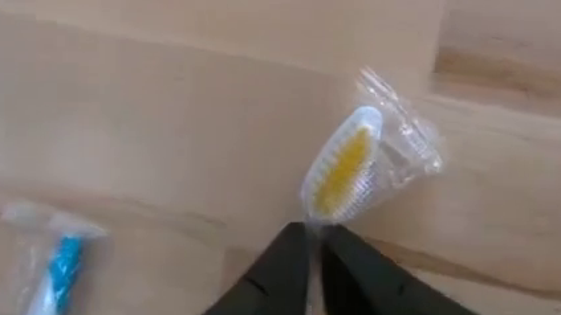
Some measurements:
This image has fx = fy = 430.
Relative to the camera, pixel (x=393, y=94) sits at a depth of 112 mm.
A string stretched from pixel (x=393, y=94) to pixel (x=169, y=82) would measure 61 mm.
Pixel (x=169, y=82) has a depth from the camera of 119 mm.
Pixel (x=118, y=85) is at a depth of 121 mm.
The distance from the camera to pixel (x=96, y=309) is 123 mm.
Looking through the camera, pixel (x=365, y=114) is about 112 mm away.
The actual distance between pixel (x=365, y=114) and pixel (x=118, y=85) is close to 69 mm.
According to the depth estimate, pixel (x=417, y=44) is 111 mm from the camera.
